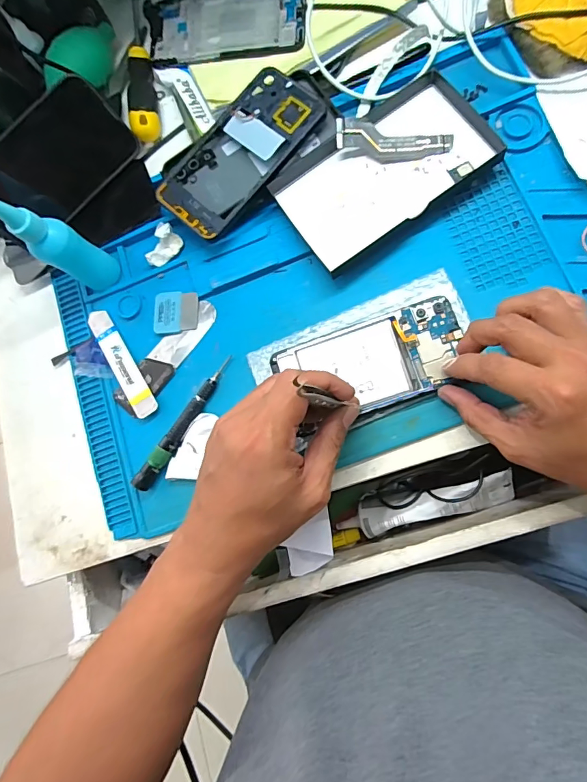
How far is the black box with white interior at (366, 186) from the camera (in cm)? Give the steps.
Edges: (298, 232), (474, 108)
Actual size parallel to the image plane ≈ 18.6 cm
Apparent size = √((474 − 298)² + (232 − 108)²) = 215 px
Focal length ≈ 420 px
Depth = focal length × actual size ÷ apparent size = 420 × 18.6 ÷ 215 = 36.3 cm
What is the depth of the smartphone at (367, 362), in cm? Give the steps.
Edges: (272, 373), (452, 308)
Actual size parallel to the image plane ≈ 15.5 cm
Apparent size = √((452 − 272)² + (373 − 308)²) = 191 px
Depth = focal length × actual size ÷ apparent size = 420 × 15.5 ÷ 191 = 34.1 cm
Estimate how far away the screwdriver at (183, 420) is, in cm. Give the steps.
Edges: (230, 358), (137, 490)
Actual size parallel to the image plane ≈ 13.7 cm
Apparent size = √((230 − 137)² + (490 − 358)²) = 161 px
Depth = focal length × actual size ÷ apparent size = 420 × 13.7 ÷ 161 = 35.7 cm
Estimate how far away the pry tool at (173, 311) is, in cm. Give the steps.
Edges: (154, 314), (198, 314)
Actual size parallel to the image plane ≈ 4.1 cm
Apparent size = 198 − 154 = 44 px
Depth = focal length × actual size ÷ apparent size = 420 × 4.1 ÷ 44 = 39.1 cm
